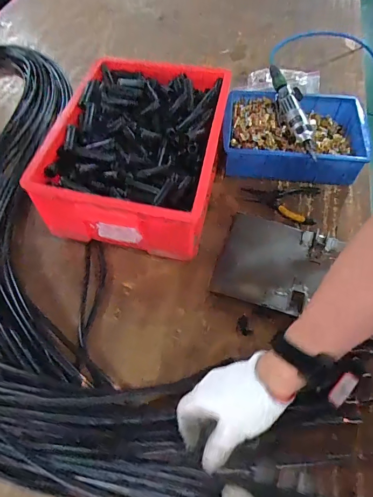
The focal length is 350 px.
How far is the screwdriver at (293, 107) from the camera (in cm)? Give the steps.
Edge pixels: (276, 66), (306, 152)
Physical size across the line of sight ≈ 19.4 cm
Size in pixels = √((306 - 276)² + (152 - 66)²) = 91 px
Distance from the camera = focal length × physical size / size in pixels = 350 × 19.4 / 91 = 74.6 cm
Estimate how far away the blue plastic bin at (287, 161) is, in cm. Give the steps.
Edge pixels: (223, 133), (369, 142)
Physical size across the line of sight ≈ 32.6 cm
Size in pixels = √((369 - 223)² + (142 - 133)²) = 146 px
Distance from the camera = focal length × physical size / size in pixels = 350 × 32.6 / 146 = 78.2 cm
